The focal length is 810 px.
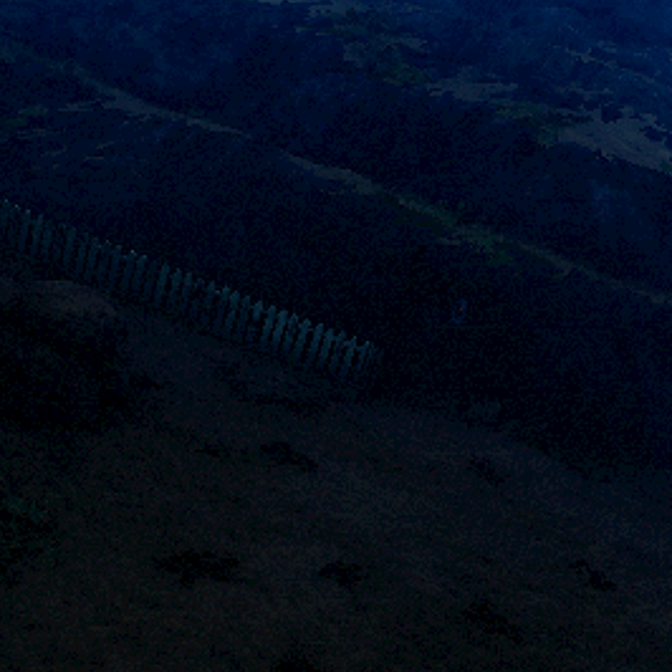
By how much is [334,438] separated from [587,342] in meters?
7.92

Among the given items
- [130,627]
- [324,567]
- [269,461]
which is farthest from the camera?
[269,461]

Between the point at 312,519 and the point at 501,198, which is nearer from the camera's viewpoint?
the point at 312,519

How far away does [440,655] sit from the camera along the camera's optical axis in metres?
7.41

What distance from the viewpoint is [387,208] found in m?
20.1

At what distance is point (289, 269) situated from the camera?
19.2 metres

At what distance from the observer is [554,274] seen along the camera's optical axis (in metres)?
19.2

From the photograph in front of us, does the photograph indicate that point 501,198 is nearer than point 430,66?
Yes

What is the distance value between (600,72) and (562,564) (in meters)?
25.2

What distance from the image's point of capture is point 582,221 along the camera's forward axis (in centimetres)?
2179

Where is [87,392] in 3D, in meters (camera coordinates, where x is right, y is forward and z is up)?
(-3.04, 10.85, -0.79)

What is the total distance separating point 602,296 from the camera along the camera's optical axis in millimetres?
19089

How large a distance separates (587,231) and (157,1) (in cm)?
1887

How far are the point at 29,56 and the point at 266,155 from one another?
11.4m

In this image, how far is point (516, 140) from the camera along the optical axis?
23.5 m

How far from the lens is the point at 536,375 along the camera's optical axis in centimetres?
1759

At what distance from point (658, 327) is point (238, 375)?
34.8 feet

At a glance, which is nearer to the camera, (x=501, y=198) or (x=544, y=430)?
(x=544, y=430)

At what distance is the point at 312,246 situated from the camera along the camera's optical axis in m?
19.5

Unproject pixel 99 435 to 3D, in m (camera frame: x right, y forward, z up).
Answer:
(-2.84, 10.53, -1.29)

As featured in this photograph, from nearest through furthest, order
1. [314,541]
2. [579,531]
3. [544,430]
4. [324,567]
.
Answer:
[324,567] < [314,541] < [579,531] < [544,430]

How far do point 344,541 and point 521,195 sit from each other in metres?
15.1

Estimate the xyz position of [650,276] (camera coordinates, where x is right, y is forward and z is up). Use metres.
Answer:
(8.41, 21.17, 1.62)
